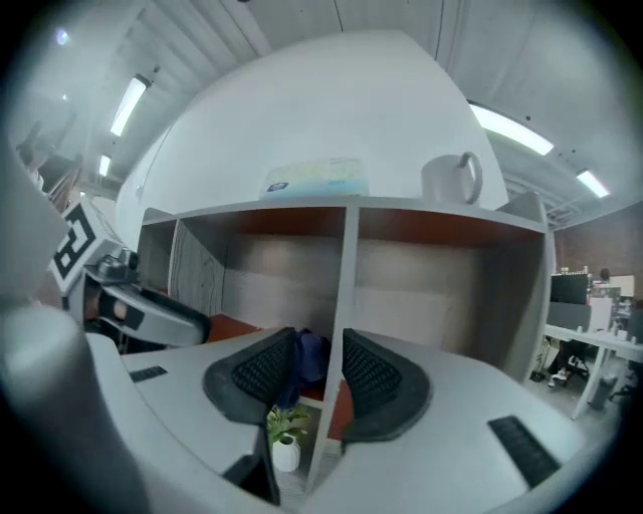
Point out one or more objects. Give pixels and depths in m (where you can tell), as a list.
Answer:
- small potted plant [284,443]
- upright divider [337,331]: 0.129 m

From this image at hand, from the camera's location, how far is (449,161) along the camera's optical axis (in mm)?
144

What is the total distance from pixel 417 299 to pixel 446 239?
0.353ft

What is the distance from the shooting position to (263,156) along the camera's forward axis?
0.350 meters

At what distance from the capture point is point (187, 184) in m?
0.438

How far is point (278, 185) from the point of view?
168 mm

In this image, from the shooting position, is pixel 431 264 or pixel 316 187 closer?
pixel 316 187

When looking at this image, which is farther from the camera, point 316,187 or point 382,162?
point 382,162

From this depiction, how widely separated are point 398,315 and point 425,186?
20.7 centimetres

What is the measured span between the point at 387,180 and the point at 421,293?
22.0 centimetres

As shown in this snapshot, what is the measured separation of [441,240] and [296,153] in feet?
1.167

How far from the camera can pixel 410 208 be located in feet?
0.403

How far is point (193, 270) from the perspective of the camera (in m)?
0.256

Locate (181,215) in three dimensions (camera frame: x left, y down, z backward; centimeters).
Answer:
(25.7, -7.3, -21.6)

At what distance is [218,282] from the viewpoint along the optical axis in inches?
12.63

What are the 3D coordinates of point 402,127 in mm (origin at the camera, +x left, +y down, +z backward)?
(-193, -302, -271)

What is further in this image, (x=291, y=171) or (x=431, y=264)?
(x=431, y=264)

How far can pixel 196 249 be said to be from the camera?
0.261 metres
